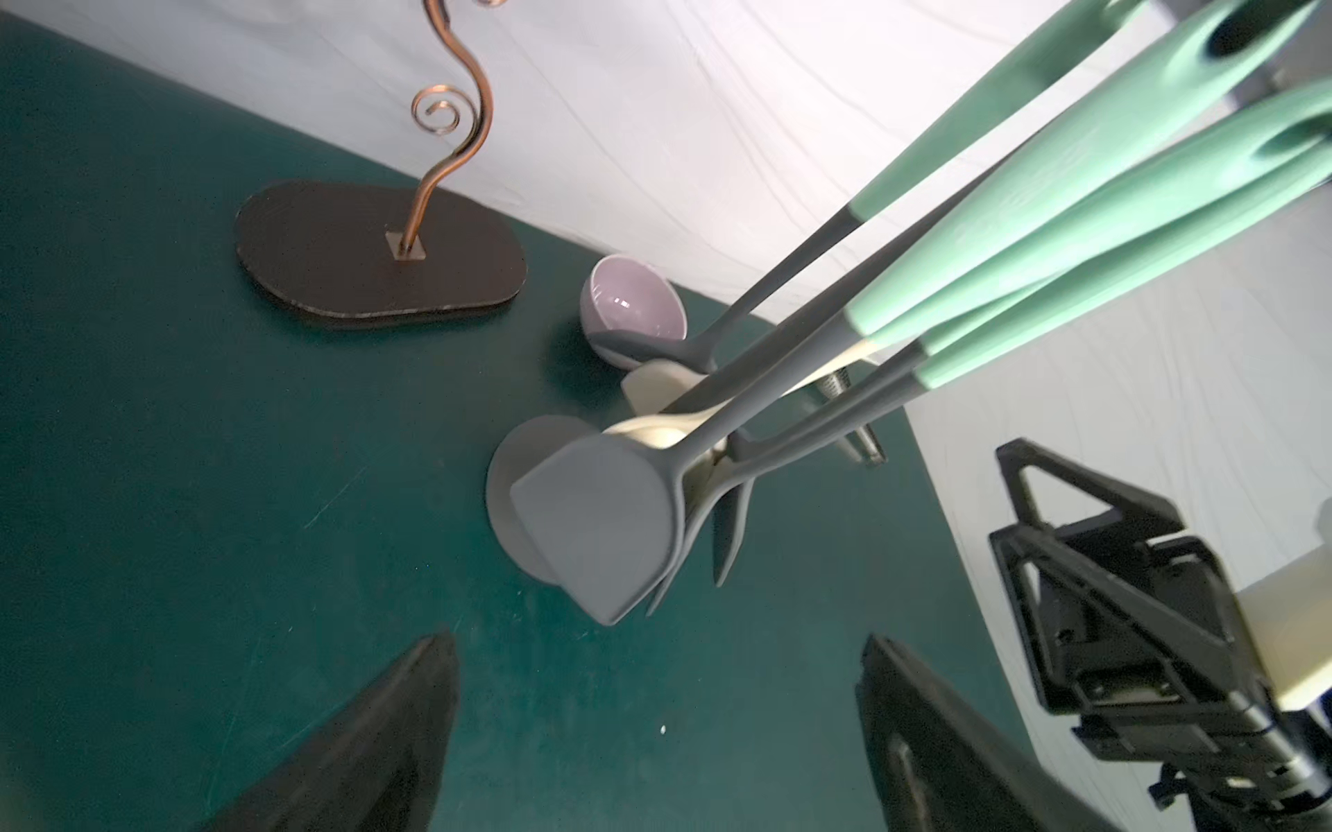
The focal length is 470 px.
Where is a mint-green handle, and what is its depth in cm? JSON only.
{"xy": [1163, 88], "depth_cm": 10.0}
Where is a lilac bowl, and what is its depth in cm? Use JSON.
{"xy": [626, 299], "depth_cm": 50.0}
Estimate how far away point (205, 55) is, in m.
0.36
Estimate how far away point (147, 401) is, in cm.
27.4
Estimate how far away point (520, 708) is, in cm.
31.6
